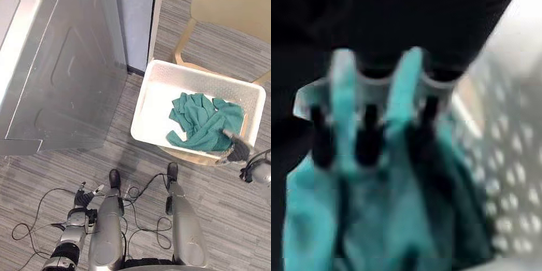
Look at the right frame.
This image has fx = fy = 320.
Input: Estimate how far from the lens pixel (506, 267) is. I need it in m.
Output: Approx. 0.102m.
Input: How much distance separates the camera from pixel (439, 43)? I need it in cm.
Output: Approx. 9.3cm.
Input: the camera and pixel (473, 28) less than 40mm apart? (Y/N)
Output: N.
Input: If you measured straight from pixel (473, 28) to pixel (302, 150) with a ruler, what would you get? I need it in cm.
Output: Approx. 5.5cm.
